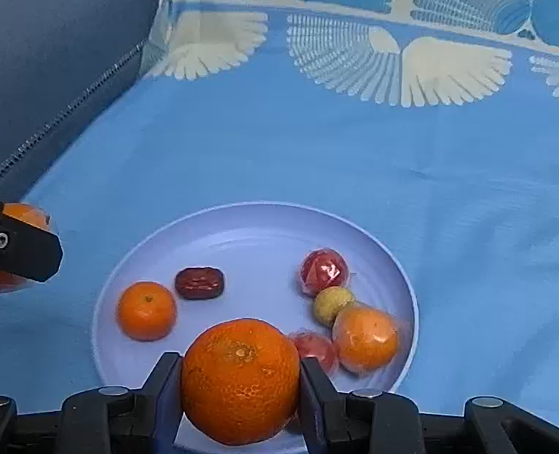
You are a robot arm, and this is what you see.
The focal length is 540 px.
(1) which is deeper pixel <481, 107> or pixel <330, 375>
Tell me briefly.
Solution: Pixel <481, 107>, I'd say.
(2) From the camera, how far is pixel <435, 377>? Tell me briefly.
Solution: Depth: 31cm.
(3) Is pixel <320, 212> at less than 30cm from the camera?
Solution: No
